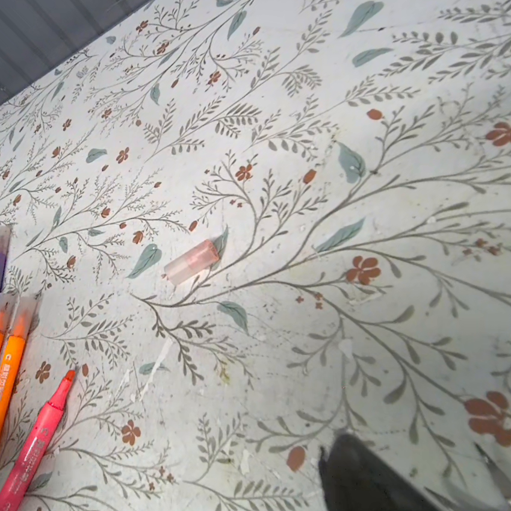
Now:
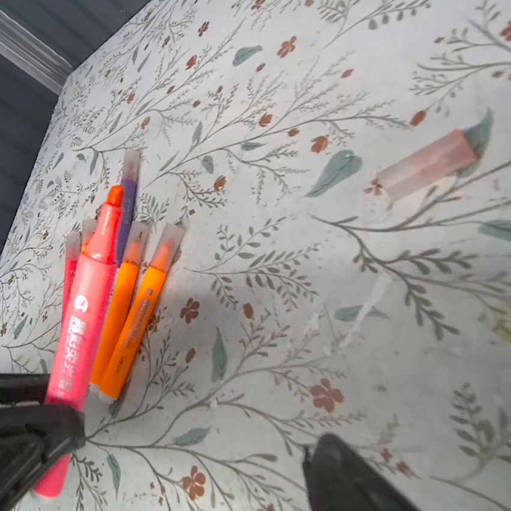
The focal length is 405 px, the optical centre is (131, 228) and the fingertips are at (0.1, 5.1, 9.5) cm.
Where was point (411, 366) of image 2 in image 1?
[178, 404]
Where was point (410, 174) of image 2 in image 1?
[183, 267]
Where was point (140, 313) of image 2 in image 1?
[3, 377]
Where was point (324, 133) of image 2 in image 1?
[141, 229]
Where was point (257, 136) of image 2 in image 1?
[99, 225]
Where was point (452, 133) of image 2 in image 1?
[207, 240]
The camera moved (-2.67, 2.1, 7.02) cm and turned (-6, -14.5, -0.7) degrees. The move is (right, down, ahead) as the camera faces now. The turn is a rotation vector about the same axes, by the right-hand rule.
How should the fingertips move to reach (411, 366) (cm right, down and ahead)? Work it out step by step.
Same point in image 1: (178, 404)
Lens distortion: small
Without the rotation = (178, 404) rotated by (6, 14.5, 0.7) degrees = (281, 366)
Shift in x = 281 - 411 = -130 px
Pixels from centre = 281 - 131 = 150 px
Depth = (focal length * move right - pixels from centre * move ahead) / shift = (405 * (-2.67) - 150 * 7.02) / (-130) = (-1081.35 - 1053) / (-130) = -2134.35 / (-130) = 16.4 cm
Right of the camera ≈ 11.4 cm
Down from the camera ≈ 5.2 cm
Offset = (right, down, depth) - fingertips = (11.4, 5.2, 16.4) - (0.1, 5.1, 9.5) = (11.3, 0.1, 6.9) cm
Would the fingertips close on that exact spot? no
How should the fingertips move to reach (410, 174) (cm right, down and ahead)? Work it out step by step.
Same point in image 1: (183, 267)
Lens distortion: small
Without the rotation = (183, 267) rotated by (6, 14.5, 0.7) degrees = (292, 227)
Shift in x = 292 - 410 = -118 px
Pixels from centre = 292 - 131 = 161 px
Depth = (focal length * move right - pixels from centre * move ahead) / shift = (405 * (-2.67) - 161 * 7.02) / (-118) = (-1081.35 - 1130.22) / (-118) = -2211.57 / (-118) = 18.7 cm
Right of the camera ≈ 13.0 cm
Down from the camera ≈ -2.3 cm
Offset = (right, down, depth) - fingertips = (13.0, -2.3, 18.7) - (0.1, 5.1, 9.5) = (12.9, -7.4, 9.2) cm
Would the fingertips close on that exact spot? no
